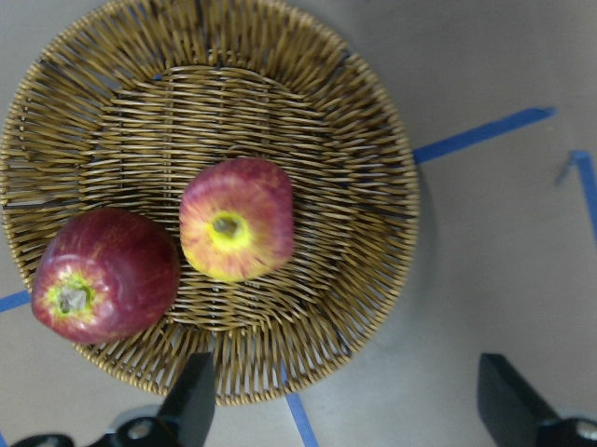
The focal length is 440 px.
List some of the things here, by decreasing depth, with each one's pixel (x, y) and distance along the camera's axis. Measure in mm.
blue tape strip: [294, 402], 342 mm
blue tape strip: [20, 298], 325 mm
brown wicker basket: [133, 99], 283 mm
blue tape strip: [528, 116], 282 mm
red apple: [108, 275], 237 mm
red apple: [236, 222], 231 mm

